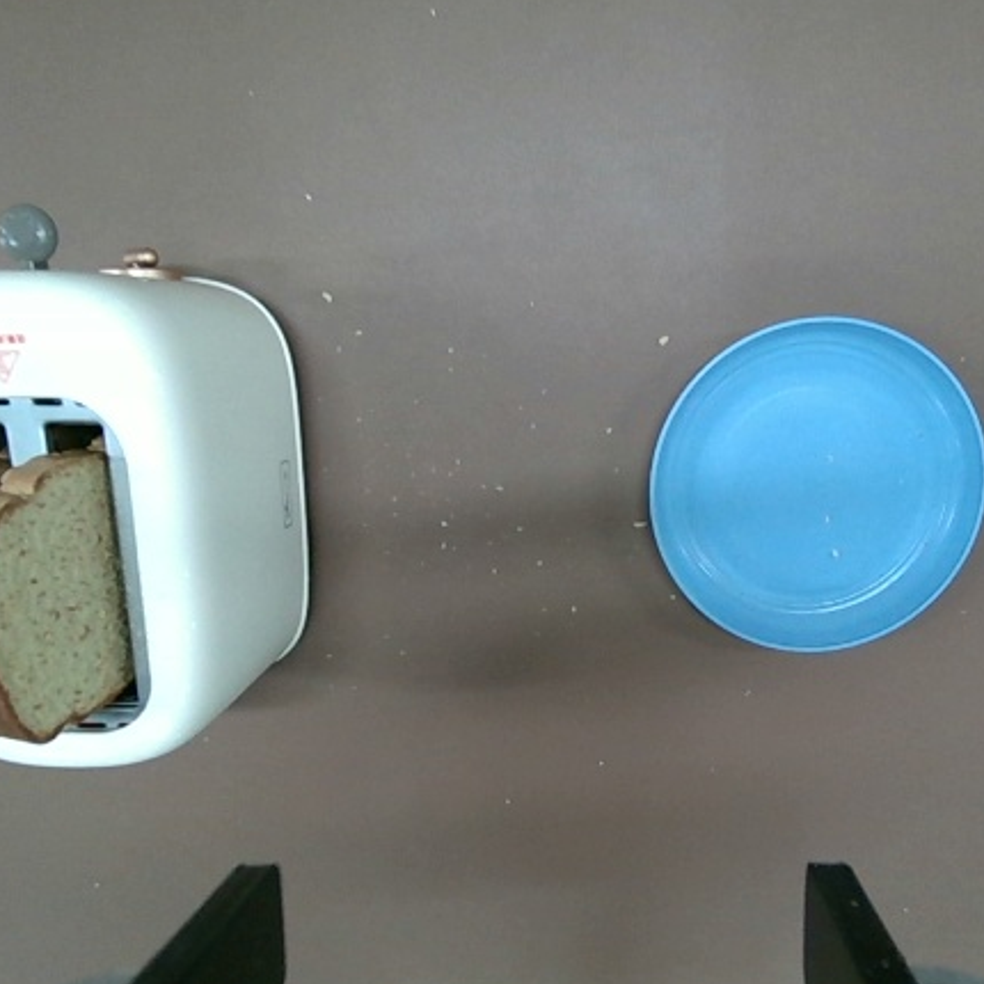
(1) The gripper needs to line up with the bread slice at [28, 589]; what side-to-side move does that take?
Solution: 8.3 in left
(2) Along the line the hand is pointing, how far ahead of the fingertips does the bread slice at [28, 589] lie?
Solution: 7.0 in
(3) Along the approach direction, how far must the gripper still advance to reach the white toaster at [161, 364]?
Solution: 8.7 in
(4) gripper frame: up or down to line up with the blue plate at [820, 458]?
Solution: Up
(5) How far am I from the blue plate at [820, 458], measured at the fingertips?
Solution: 16.2 in
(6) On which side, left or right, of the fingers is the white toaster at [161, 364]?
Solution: Left
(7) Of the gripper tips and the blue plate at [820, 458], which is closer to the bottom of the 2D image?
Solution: The gripper tips
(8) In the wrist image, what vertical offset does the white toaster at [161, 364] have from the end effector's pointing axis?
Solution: 4.8 in up
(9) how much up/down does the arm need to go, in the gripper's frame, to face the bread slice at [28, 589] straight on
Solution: 1.2 in up
